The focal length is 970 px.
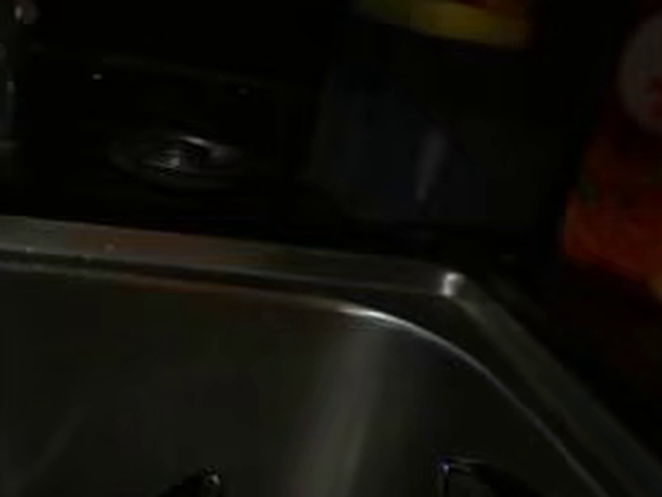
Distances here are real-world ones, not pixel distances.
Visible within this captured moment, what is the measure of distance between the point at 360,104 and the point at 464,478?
470 millimetres

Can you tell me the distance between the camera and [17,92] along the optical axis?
492 mm

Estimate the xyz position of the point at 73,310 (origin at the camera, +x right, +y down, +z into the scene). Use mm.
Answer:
(-132, 31, 487)

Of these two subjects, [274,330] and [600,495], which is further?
[274,330]

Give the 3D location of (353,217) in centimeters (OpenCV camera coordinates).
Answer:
(1.2, -1.8, 57.0)

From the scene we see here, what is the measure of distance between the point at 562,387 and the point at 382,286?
12.9 centimetres

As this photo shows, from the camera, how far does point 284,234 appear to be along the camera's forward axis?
0.540 metres

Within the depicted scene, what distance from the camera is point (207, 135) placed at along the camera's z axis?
58.3 centimetres

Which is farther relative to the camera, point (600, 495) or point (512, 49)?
point (512, 49)

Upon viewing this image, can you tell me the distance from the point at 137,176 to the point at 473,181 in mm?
193

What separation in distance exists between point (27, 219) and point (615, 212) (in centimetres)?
31.2

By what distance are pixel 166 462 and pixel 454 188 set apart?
22.8 centimetres

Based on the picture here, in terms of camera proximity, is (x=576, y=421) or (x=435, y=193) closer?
(x=576, y=421)

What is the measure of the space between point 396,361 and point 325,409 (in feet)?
0.165

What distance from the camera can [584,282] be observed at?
55.4cm

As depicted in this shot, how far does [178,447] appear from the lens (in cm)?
52.8

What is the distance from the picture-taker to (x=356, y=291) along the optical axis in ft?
1.747

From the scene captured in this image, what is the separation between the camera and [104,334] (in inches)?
19.49

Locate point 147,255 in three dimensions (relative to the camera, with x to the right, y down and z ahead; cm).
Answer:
(-9.6, 0.3, 50.1)

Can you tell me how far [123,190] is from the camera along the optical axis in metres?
0.520

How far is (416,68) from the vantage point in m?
0.545
